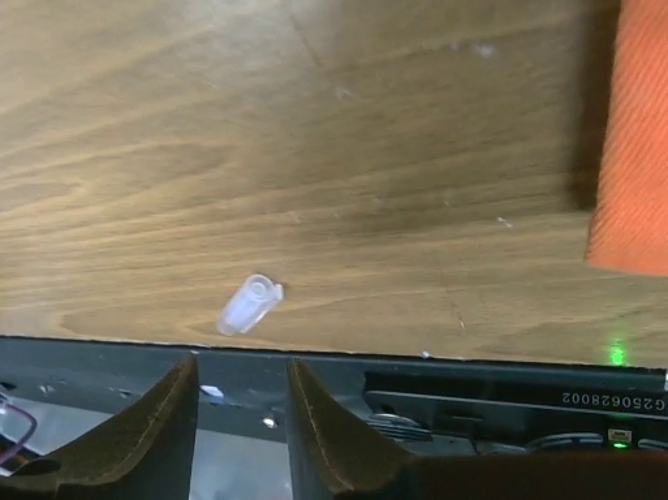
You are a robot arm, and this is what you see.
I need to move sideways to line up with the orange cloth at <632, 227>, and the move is 7.7 cm to the right.
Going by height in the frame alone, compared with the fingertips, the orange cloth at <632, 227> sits higher.
